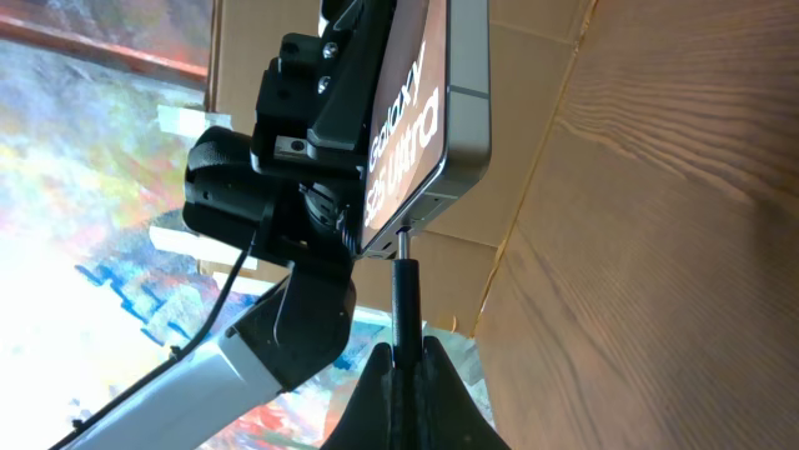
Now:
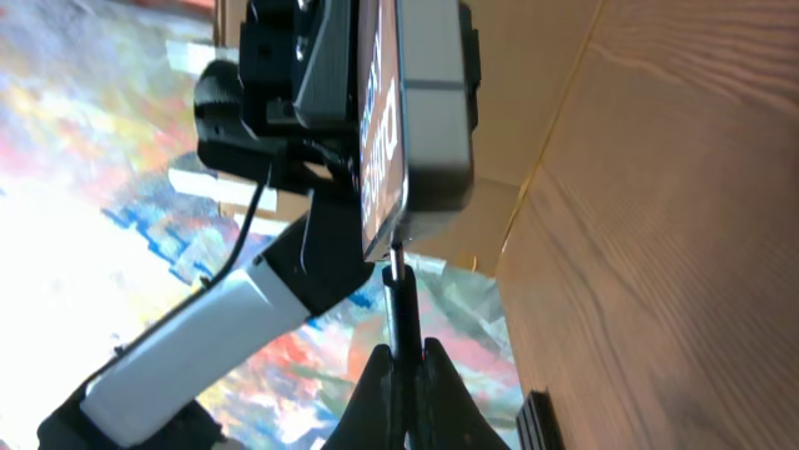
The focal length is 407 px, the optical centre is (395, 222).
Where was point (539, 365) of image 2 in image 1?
[520, 432]
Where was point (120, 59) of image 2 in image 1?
[111, 120]
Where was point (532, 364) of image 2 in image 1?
[513, 431]
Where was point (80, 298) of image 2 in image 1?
[41, 359]
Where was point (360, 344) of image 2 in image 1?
[337, 408]
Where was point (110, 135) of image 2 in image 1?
[93, 192]
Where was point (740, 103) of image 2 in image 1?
[686, 179]
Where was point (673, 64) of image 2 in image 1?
[628, 141]
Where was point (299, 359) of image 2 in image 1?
[273, 425]
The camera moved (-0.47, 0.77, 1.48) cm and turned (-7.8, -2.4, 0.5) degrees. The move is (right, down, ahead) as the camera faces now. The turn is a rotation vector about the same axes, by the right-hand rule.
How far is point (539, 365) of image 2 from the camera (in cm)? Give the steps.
Same point in image 1: (520, 432)
Lens distortion: small
With the camera's turn undone = (520, 432) rotated by (7.8, 2.4, -0.5) degrees = (533, 367)
Disparity in x = 533 − 539 = -6 px, too small to triangulate
Estimated depth ≈ 55.7 cm
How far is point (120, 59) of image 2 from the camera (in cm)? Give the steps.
Same point in image 1: (111, 120)
Lens distortion: small
With the camera's turn undone = (111, 120) rotated by (7.8, 2.4, -0.5) degrees = (123, 65)
Disparity in y = 65 − 59 = 6 px, too small to triangulate
Estimated depth ≈ 75.2 cm
